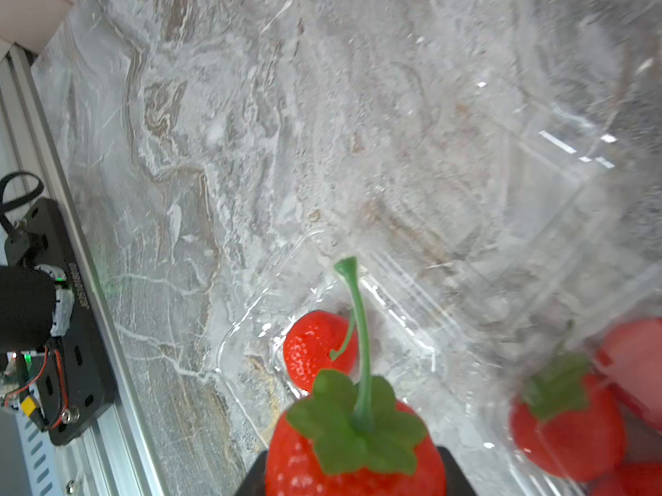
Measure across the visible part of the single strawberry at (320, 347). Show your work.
True size ≈ 3.4 cm
Edges: (285, 364), (346, 335)
Apparent size = √((346 - 285)² + (364 - 335)²) = 68 px
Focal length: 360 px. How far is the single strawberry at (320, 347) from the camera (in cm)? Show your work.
Distance from the camera = focal length · true size / apparent size = 360 · 3.4 / 68 = 18.0 cm
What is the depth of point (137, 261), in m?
0.28
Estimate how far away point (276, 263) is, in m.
0.23
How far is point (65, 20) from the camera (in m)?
0.38
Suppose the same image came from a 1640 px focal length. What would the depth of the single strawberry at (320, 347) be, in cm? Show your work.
Distance from the camera = focal length · true size / apparent size = 1640 · 3.4 / 68 = 82.0 cm
